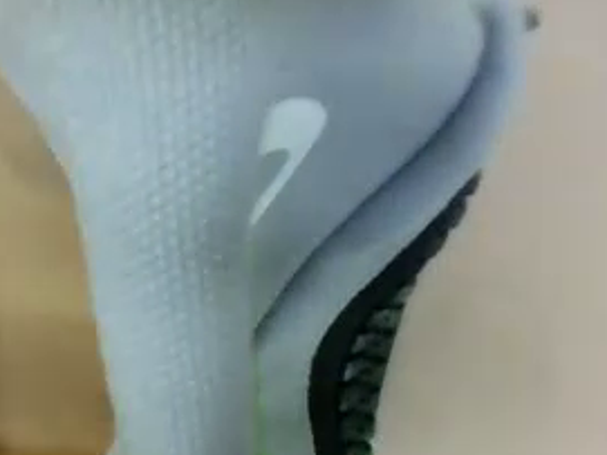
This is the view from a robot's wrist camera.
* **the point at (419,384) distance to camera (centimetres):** 32.5
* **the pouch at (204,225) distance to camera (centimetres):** 7.8
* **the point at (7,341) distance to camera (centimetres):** 30.8
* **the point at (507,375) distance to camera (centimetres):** 32.7
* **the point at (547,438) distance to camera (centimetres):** 33.9
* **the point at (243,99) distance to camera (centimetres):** 7.7
